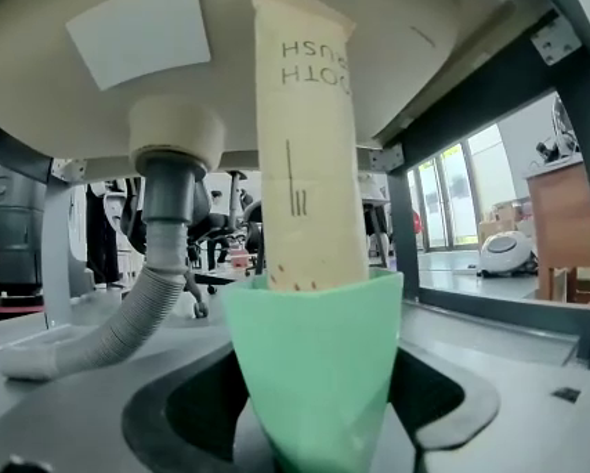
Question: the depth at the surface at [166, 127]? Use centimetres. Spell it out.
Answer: thirteen centimetres

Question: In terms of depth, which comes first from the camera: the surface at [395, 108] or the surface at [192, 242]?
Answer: the surface at [395, 108]

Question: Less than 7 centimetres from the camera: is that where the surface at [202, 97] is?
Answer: no

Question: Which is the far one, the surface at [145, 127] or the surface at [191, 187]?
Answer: the surface at [191, 187]

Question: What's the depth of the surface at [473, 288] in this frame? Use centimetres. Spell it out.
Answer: seventy-five centimetres

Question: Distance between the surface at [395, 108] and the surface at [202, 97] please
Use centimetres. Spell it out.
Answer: eighteen centimetres

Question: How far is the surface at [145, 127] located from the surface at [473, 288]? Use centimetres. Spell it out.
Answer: one hundred seventeen centimetres

